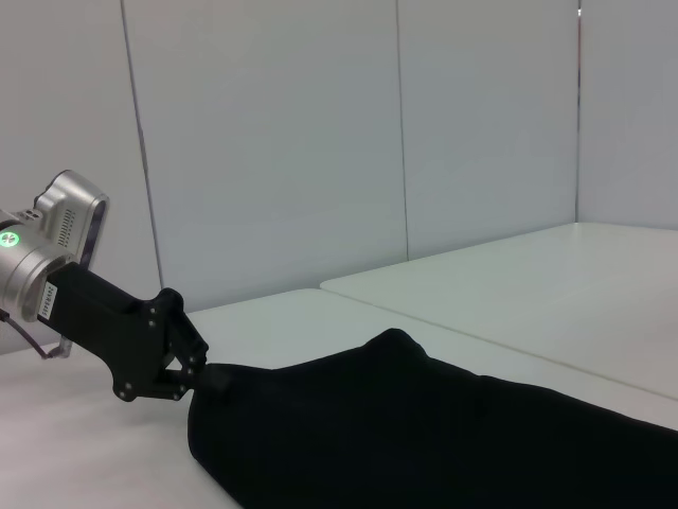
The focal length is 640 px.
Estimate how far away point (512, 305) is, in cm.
72.8
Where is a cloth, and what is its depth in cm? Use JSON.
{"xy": [377, 424], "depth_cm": 44.8}
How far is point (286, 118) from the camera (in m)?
0.86
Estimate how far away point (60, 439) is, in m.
0.48
